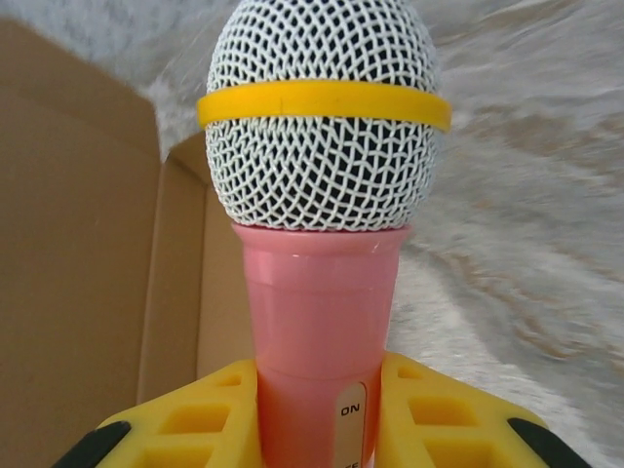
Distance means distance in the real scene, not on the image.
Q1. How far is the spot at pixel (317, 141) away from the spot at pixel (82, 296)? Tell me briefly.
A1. The distance is about 10.4 in.

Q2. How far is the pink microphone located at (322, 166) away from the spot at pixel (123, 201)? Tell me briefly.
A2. The distance is about 11.3 in.

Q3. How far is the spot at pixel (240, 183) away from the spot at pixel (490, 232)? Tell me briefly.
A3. The distance is about 8.1 in.

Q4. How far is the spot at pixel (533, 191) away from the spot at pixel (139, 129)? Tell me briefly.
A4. The distance is about 12.1 in.

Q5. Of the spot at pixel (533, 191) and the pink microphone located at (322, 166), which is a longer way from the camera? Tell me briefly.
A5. Probably the spot at pixel (533, 191).

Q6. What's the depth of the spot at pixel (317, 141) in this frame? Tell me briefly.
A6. Close to 2.4 in.

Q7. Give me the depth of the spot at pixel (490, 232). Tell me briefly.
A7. About 9.2 in from the camera.

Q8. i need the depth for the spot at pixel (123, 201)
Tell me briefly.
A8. The depth is 12.0 in.

